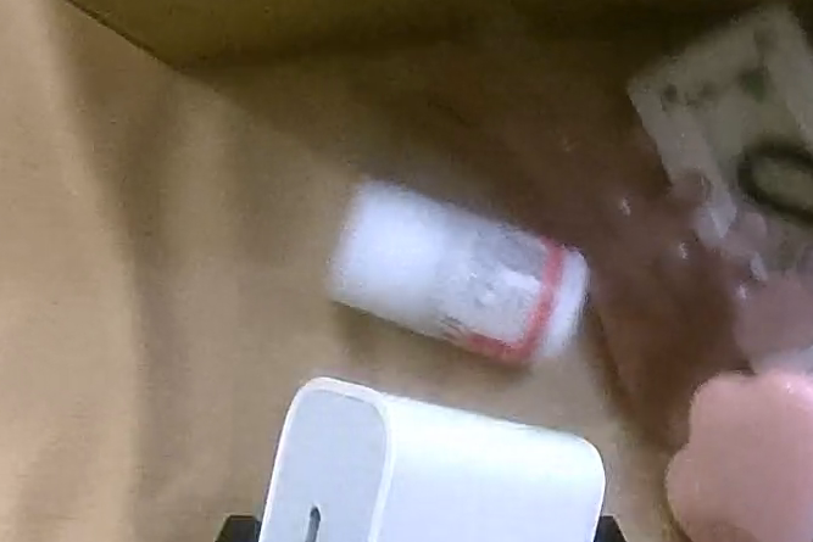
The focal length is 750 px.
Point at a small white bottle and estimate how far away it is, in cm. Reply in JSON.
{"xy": [417, 263], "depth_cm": 13.0}
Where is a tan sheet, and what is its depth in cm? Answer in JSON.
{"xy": [17, 307], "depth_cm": 14.8}
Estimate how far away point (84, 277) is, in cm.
14.8
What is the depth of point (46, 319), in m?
0.147
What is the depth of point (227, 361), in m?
0.148
